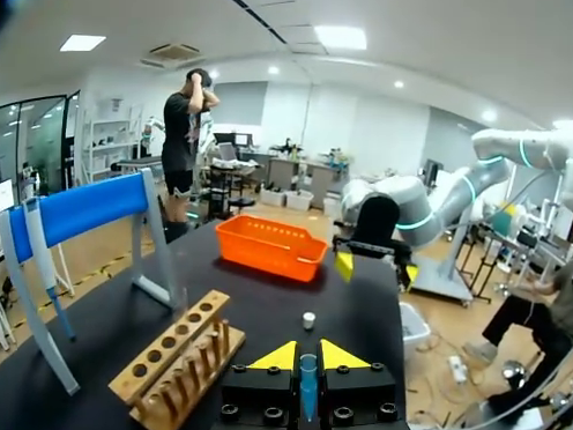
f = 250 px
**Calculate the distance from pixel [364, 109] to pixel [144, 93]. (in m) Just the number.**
4.62

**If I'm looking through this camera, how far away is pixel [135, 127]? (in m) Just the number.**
4.14

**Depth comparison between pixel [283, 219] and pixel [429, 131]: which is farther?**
pixel [429, 131]

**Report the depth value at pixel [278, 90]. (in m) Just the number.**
5.24

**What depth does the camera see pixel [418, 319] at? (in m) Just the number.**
1.19

